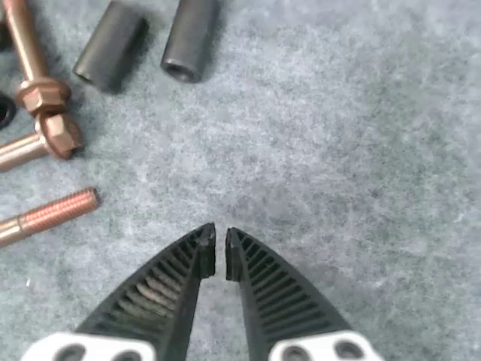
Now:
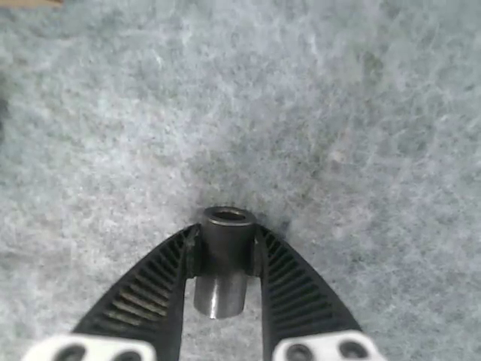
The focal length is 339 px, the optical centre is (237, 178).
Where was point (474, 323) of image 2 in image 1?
out of view
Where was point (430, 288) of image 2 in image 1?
out of view
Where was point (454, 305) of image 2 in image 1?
out of view
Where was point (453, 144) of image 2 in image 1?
out of view
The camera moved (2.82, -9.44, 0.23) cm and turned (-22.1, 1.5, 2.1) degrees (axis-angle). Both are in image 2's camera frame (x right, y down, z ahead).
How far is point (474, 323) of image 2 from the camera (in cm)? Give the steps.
Match in image 1: out of view, so can't triangulate
Estimated depth ~ 13.3 cm
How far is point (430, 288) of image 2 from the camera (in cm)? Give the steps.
Match in image 1: out of view, so can't triangulate
Estimated depth ~ 12.9 cm
